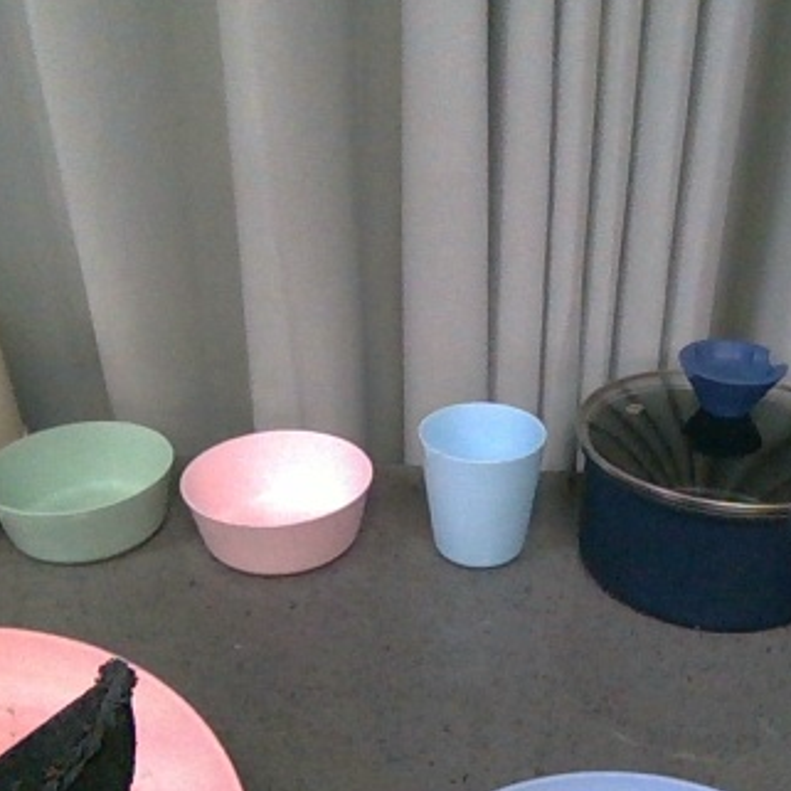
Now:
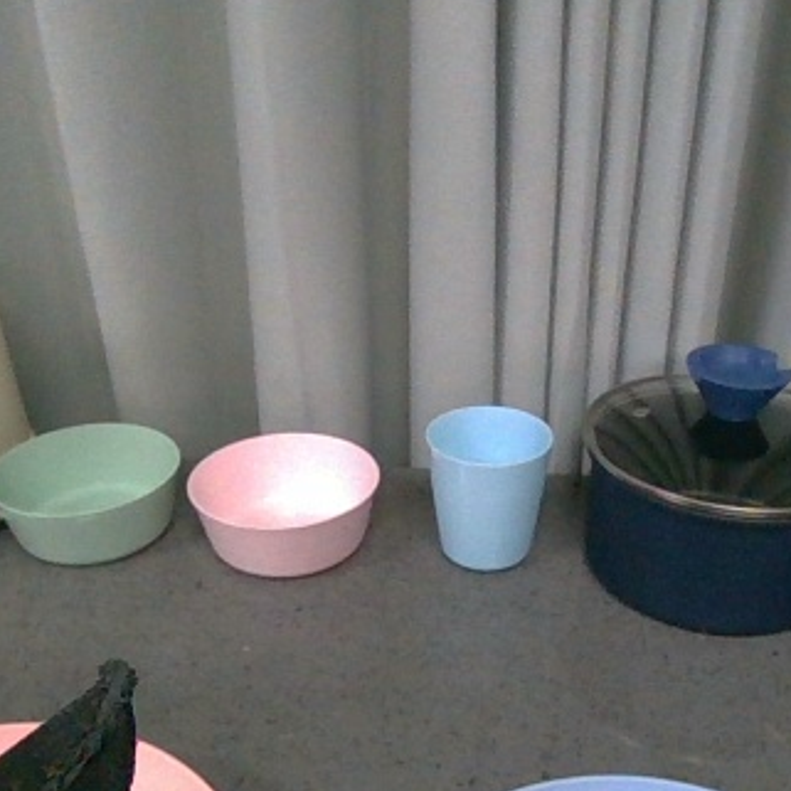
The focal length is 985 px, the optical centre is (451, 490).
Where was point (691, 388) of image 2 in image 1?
[684, 384]
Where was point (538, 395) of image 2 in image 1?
[531, 392]
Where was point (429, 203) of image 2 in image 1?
[422, 199]
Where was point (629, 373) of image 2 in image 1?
[623, 369]
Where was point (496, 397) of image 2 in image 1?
[489, 394]
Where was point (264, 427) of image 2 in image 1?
[258, 425]
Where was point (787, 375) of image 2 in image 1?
[780, 371]
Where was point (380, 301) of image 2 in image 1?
[374, 299]
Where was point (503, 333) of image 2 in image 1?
[497, 330]
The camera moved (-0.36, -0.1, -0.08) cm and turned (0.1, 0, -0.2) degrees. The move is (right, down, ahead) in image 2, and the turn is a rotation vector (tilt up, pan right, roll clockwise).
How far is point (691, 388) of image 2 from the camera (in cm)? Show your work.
Match in image 1: (684, 384)
Lens distortion: small
With the camera's turn undone = (684, 384) rotated by (-0.1, 0, 0.2) degrees = (684, 387)
Disparity in x = 684 - 691 = -7 px, too small to triangulate
Estimated depth ≈ 61.9 cm
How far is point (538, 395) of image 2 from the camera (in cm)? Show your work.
Match in image 1: (531, 392)
Lens distortion: small
With the camera's turn undone = (531, 392) rotated by (-0.1, 0, 0.2) degrees = (531, 394)
Disparity in x = 531 - 538 = -7 px, too small to triangulate
Estimated depth ≈ 67.4 cm
